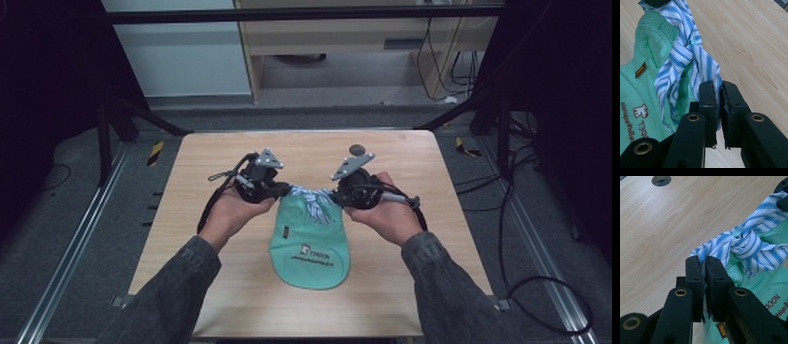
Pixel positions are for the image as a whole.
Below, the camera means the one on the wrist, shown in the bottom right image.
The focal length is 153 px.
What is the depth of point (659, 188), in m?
0.360
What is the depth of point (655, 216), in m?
0.322
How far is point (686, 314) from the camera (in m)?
0.057
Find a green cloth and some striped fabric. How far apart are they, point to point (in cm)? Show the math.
Green cloth: pixel (782, 291), depth ≈ 22.6 cm
Striped fabric: pixel (751, 246), depth ≈ 10.4 cm
Difference in the image plane ≈ 11.5 cm
Depth difference = 22.6 − 10.4 = 12.2 cm
Distance = √(difference in the image plane² + depth difference²) = √(11.5² + 12.2²) = 16.8 cm
